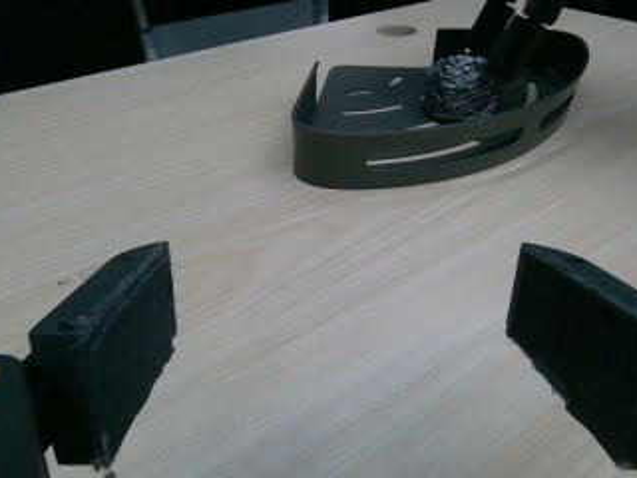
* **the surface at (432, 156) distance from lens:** 29.9 centimetres
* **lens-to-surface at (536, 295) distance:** 9.1 centimetres
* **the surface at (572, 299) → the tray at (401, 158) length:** 21.4 centimetres
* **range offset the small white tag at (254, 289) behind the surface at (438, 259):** not in the image
